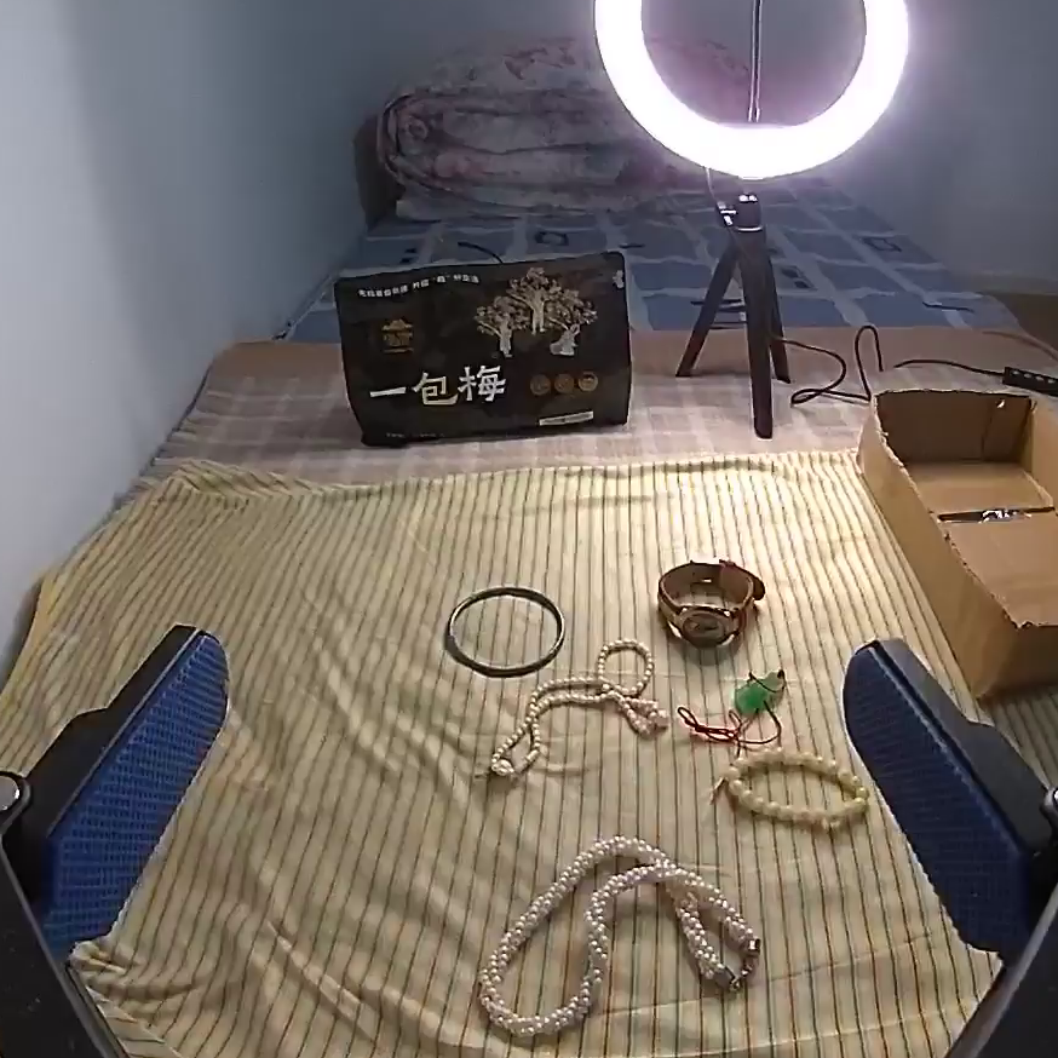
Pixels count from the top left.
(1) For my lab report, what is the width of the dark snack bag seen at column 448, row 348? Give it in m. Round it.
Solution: 0.14
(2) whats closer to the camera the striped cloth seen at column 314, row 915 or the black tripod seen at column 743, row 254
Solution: striped cloth
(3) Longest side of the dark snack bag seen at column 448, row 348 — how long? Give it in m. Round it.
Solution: 0.24
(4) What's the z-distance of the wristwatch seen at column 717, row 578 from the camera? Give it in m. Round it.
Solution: 0.45
